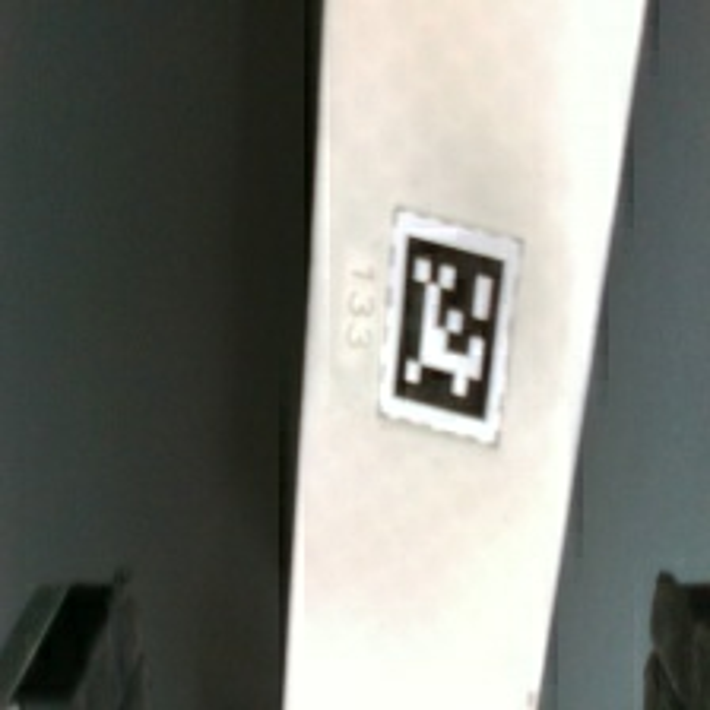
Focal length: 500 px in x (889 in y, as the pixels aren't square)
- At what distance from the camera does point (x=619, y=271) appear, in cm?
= 14.9
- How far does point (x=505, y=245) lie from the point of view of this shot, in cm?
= 11.3
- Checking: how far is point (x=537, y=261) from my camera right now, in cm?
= 11.4
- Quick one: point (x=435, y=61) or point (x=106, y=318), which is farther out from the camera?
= point (x=106, y=318)
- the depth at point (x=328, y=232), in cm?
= 11.2
